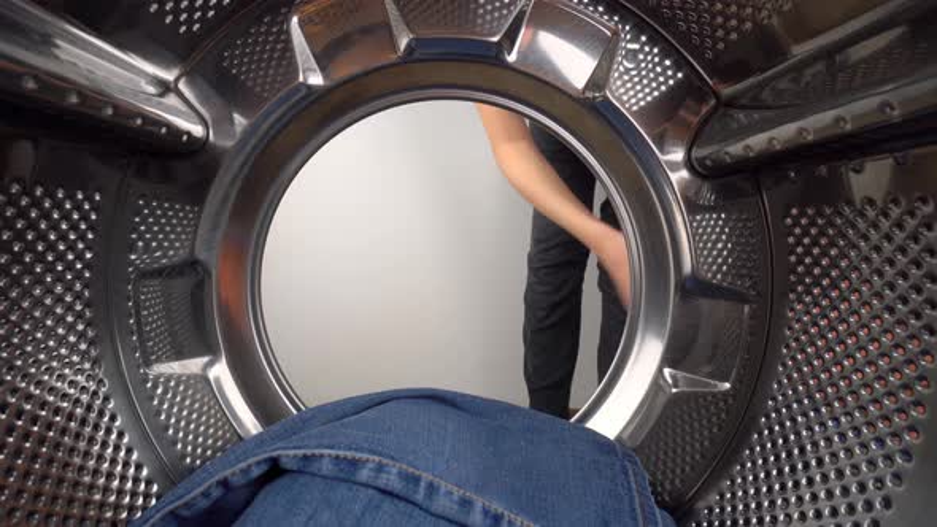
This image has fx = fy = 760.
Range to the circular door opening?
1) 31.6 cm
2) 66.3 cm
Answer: 2) 66.3 cm
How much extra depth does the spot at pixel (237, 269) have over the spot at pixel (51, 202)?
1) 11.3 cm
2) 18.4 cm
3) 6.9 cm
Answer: 3) 6.9 cm
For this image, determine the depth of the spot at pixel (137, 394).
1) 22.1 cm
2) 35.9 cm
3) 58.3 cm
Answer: 2) 35.9 cm
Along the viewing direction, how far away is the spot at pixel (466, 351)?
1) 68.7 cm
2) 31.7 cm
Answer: 1) 68.7 cm
